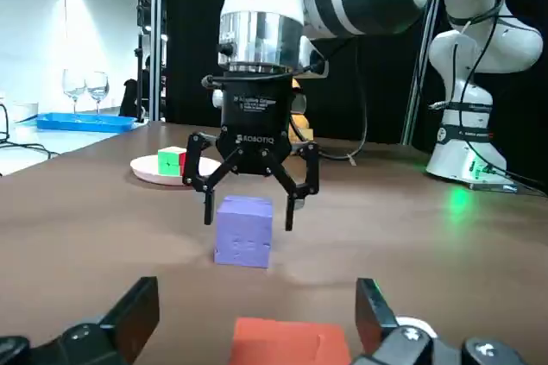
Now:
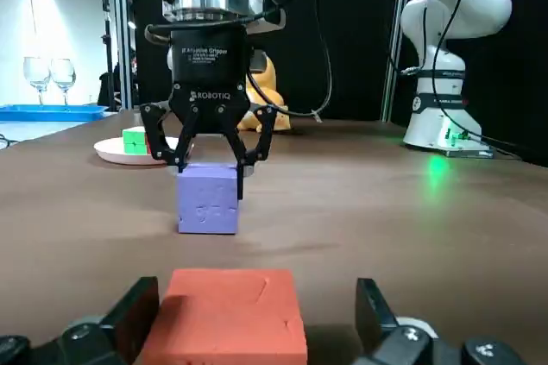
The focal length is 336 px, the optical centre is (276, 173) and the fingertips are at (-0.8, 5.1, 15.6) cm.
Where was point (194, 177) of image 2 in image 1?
[232, 213]
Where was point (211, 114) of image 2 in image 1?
[256, 155]
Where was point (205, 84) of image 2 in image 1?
[252, 130]
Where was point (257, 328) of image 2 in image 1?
out of view
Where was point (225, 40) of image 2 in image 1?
[275, 92]
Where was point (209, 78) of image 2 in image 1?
[259, 122]
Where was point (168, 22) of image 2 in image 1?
[223, 72]
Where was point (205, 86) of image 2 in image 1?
[252, 131]
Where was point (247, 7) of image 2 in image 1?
[297, 61]
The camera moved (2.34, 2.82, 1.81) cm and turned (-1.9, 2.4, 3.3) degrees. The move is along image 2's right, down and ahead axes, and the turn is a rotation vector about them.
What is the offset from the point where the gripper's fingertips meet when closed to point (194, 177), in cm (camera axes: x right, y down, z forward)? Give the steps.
Same point in image 1: (232, 213)
Lens distortion: small
Corrected for the turn = (232, 213) rotated by (1.9, -2.4, -3.3) degrees = (220, 205)
Disparity in y = 205 - 177 = 28 px
Pixels from centre = 205 - 173 = 32 px
Depth = (focal length × move down - pixels from centre × move ahead) / disparity = (336 × 2.82 - 32 × 1.81) / 28 = (947.52 - 57.92) / 28 = 889.6 / 28 = 31.8 cm
Right of the camera = (x - centre x) × depth / focal length = (194 - 276) × 31.8 / 336 = -7.8 cm
Down from the camera = (y - centre y) × depth / focal length = (177 - 173) × 31.8 / 336 = 0.4 cm
Offset = (right, down, depth) - fingertips = (-7.8, 0.4, 31.8) - (-0.8, 5.1, 15.6) = (-7.0, -4.7, 16.2) cm
Would the fingertips close on that exact spot? no
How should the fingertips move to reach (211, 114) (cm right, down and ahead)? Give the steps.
Same point in image 1: (256, 155)
Lens distortion: small
Corrected for the turn = (256, 155) rotated by (1.9, -2.4, -3.3) degrees = (240, 145)
Disparity in y = 145 - 114 = 31 px
Pixels from centre = 145 - 173 = -28 px
Depth = (focal length × move down - pixels from centre × move ahead) / disparity = (336 × 2.82 - (-28) × 1.81) / 31 = (947.52 - (-50.68)) / 31 = 998.2 / 31 = 32.2 cm
Right of the camera = (x - centre x) × depth / focal length = (211 - 276) × 32.2 / 336 = -6.2 cm
Down from the camera = (y - centre y) × depth / focal length = (114 - 173) × 32.2 / 336 = -5.7 cm
Offset = (right, down, depth) - fingertips = (-6.2, -5.7, 32.2) - (-0.8, 5.1, 15.6) = (-5.4, -10.8, 16.6) cm
Would the fingertips close on that exact spot? no
